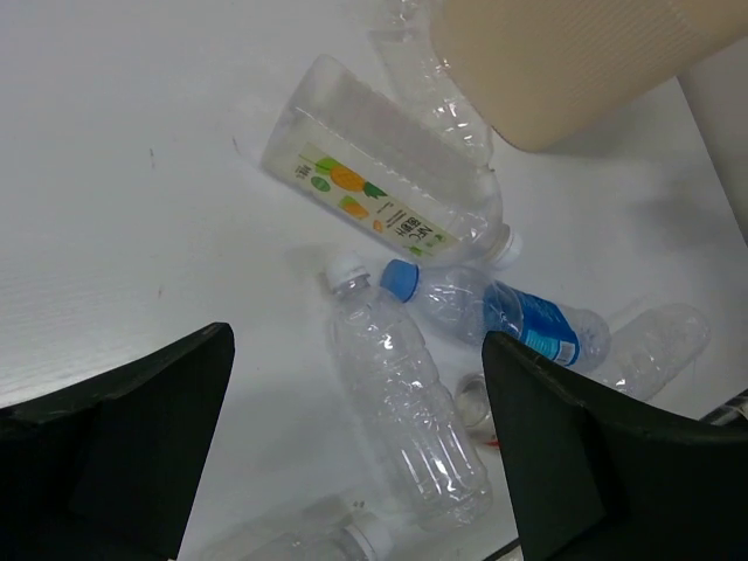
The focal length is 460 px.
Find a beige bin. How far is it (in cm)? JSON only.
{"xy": [541, 67], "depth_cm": 42.1}
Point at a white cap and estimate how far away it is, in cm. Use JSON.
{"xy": [346, 265], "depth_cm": 34.1}
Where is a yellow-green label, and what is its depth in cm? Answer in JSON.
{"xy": [333, 184], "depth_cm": 35.2}
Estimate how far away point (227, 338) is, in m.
0.149
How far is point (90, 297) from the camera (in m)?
0.298
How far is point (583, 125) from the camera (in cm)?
47.1
